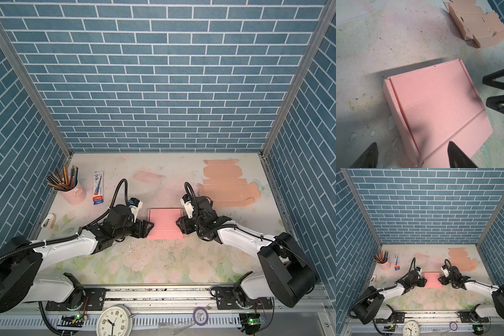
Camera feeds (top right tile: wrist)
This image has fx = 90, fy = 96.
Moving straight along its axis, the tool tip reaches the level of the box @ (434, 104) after 0.050 metres.
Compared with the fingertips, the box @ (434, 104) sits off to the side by 0.033 metres to the right.
